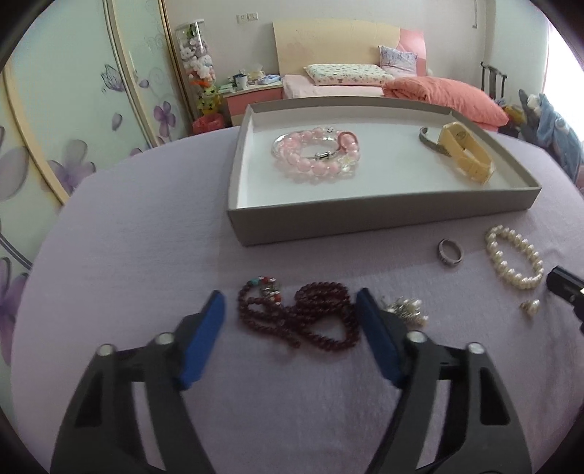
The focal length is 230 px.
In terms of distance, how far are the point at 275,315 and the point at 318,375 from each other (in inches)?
1.58

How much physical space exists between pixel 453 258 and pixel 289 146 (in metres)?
0.179

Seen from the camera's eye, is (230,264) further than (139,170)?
No

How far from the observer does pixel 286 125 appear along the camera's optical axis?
26.2 cm

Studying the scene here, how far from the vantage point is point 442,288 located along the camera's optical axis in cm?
11.9

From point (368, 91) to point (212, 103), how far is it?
1.238 metres

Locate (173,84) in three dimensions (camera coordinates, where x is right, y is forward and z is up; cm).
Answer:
(-98.9, 135.9, 129.5)

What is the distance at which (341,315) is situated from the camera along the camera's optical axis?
11.6cm

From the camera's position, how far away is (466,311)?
0.105m

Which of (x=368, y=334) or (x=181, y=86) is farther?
(x=181, y=86)

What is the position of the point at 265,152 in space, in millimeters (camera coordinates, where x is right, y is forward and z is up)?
(-28, 223, 90)

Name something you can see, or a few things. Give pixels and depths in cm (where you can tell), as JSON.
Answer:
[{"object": "dark red bead necklace", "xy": [303, 317]}, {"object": "flowered wardrobe", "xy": [73, 109]}, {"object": "grey tray", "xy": [365, 222], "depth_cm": 14.1}, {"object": "white pearl bracelet", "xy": [515, 256]}, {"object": "cream watch", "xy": [467, 156], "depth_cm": 17.0}, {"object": "white pearl earring", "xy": [530, 306]}]

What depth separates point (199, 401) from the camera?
90mm

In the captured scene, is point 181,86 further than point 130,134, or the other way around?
point 181,86

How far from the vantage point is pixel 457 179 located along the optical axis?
0.182 metres

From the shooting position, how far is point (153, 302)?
130 mm

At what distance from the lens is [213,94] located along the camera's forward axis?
149.4cm

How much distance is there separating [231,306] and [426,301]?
119 mm
